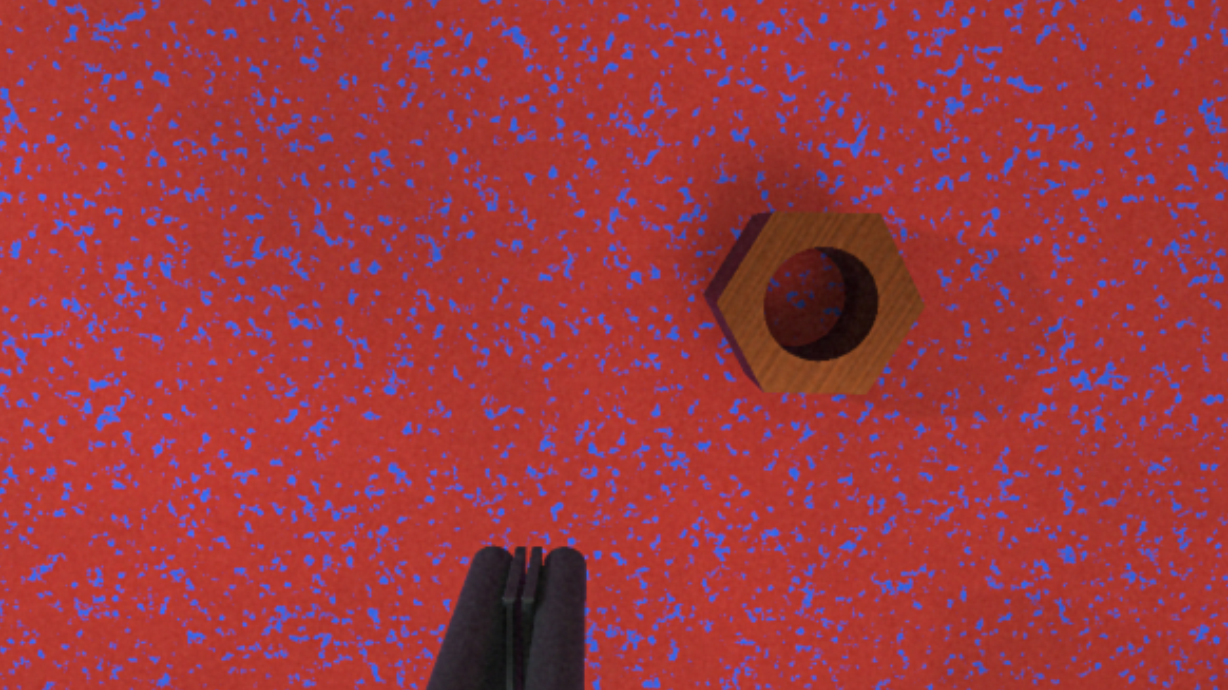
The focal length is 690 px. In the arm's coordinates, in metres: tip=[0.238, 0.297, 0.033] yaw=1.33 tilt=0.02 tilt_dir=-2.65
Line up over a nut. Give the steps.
Nut: at (861, 317)
Where the gripper would land: (551, 493)
Gap right in the image ≈ 0.070 m
Gap up in the image ≈ 0.047 m
Image right, in the arm's axes = (cos(yaw), sin(yaw)) = (cos(1.33), sin(1.33)) = (0.238, 0.971)
Image up, in the arm's axes = (-sin(yaw), cos(yaw)) = (-0.971, 0.238)
Move = gap right × image right + gap up × image up = 0.070 × (0.238, 0.971) + 0.047 × (-0.971, 0.238) = (-0.029, 0.079) m
New position = tip + move = (0.238, 0.297) + (-0.029, 0.079) = (0.209, 0.376) m
Length of the move = √((-0.029)² + 0.079²) = 0.084 m
Already lined up (within 0.02 m)? 0.084 ≥ 0.02, so no
